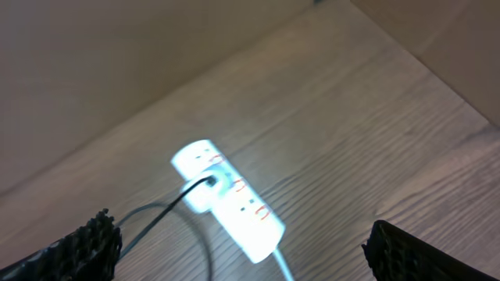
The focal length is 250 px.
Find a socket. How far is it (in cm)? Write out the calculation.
Pixel: (242, 211)
Edges: (179, 151), (270, 252)
Apparent size = √((270 - 179)² + (252 - 151)²) = 136 px
Physical size ≈ 20.7 cm
Depth = focal length × physical size / apparent size = 250 × 20.7 / 136 = 38.1 cm
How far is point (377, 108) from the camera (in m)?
0.438
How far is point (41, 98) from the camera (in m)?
0.333
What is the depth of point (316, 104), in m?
0.448
